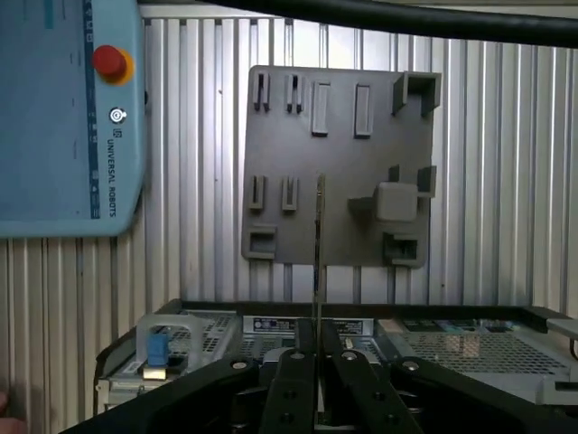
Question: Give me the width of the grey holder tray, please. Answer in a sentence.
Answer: I'd say 0.202 m.

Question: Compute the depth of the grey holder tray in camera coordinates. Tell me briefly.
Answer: About 0.385 m.

